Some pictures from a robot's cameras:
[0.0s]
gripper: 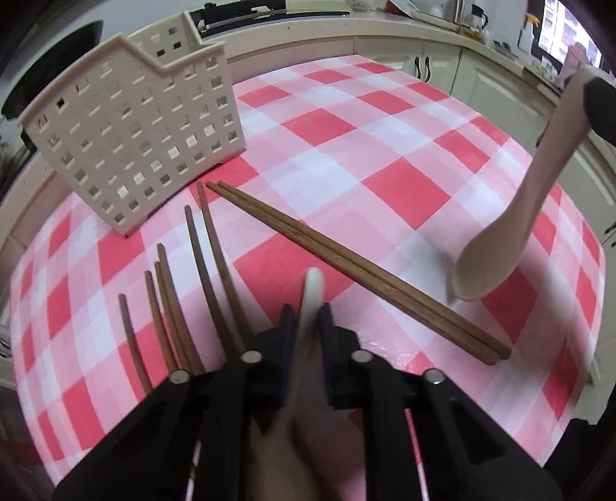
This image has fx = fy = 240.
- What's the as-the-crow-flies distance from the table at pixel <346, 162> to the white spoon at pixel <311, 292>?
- 11.8 cm.
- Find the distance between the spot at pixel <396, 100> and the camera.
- 24.9 cm.
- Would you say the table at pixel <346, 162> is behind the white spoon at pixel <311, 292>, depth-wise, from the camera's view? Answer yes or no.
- Yes.
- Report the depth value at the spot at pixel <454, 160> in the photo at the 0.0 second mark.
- 19.1 cm.
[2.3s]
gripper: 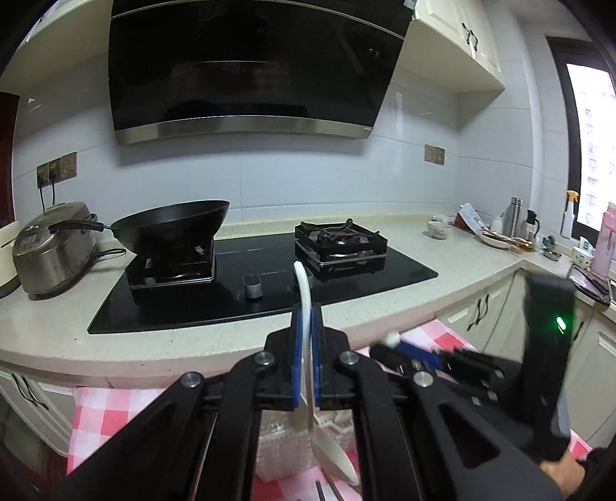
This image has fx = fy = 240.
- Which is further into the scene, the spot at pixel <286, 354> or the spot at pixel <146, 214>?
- The spot at pixel <146, 214>.
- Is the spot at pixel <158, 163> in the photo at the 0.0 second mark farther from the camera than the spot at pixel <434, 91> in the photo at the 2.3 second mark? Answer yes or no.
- No.
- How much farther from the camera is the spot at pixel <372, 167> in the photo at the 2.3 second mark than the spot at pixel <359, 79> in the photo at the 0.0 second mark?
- 68.4 cm.
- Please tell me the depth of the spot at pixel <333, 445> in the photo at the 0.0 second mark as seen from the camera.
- 9.6 cm.
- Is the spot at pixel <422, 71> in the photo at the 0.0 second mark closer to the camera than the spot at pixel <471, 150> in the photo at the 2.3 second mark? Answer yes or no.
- Yes.
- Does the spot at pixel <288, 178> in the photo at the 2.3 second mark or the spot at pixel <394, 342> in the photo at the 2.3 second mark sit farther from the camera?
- The spot at pixel <288, 178> in the photo at the 2.3 second mark.
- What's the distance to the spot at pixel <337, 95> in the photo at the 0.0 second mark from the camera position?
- 25.4 cm.
